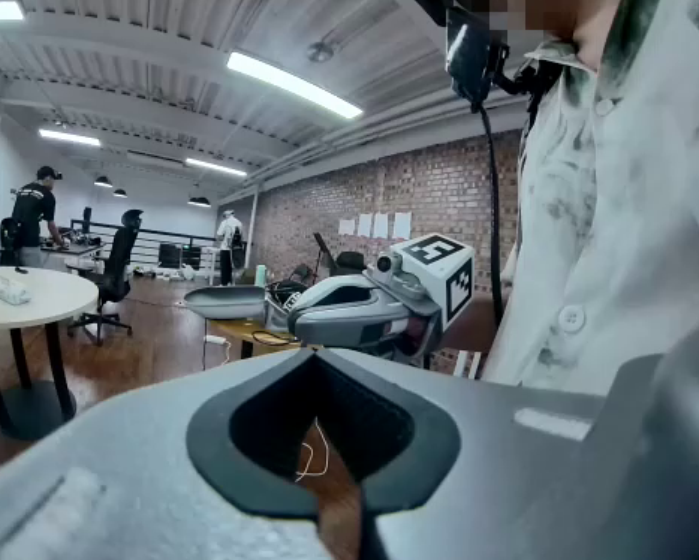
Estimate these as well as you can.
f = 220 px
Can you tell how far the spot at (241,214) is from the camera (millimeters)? approximately 5087 mm
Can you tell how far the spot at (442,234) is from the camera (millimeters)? approximately 2138 mm
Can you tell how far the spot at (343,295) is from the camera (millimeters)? approximately 228 mm
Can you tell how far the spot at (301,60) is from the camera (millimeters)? approximately 1538 mm
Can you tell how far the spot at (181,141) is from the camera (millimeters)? approximately 3345 mm
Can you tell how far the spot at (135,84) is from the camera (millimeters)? approximately 1416 mm
